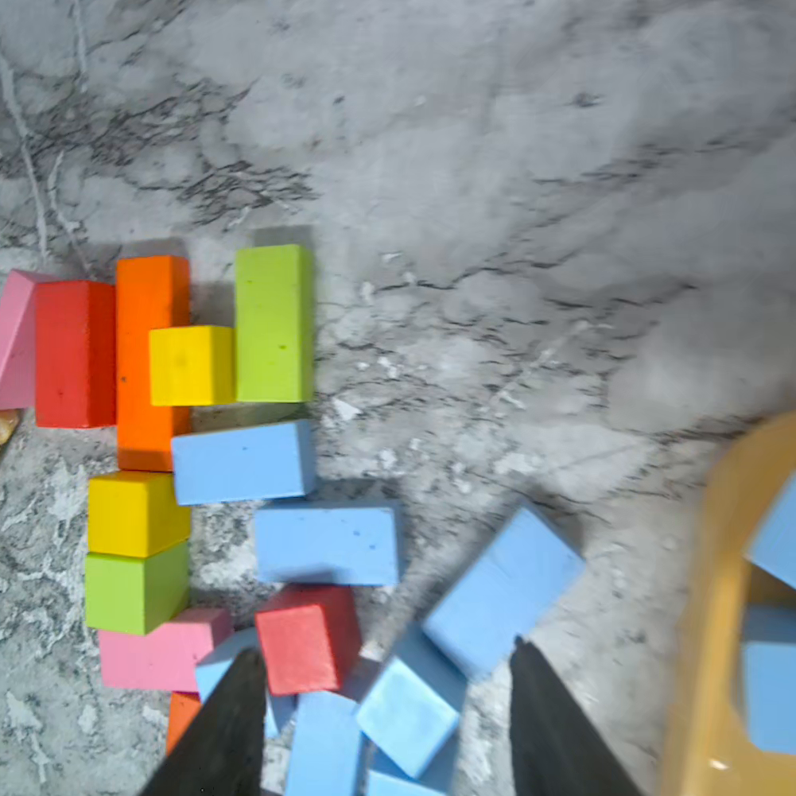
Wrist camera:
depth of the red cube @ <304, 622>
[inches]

7.9 inches.

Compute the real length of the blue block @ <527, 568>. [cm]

6.1 centimeters.

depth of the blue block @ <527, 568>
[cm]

19.3 centimeters.

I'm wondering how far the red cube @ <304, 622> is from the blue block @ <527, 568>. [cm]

8.5 centimeters.

